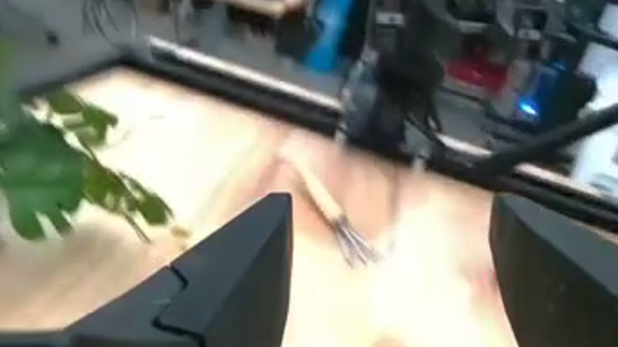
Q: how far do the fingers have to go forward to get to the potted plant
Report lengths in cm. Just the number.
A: 18.5
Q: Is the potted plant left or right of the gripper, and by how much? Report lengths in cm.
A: left by 18.9
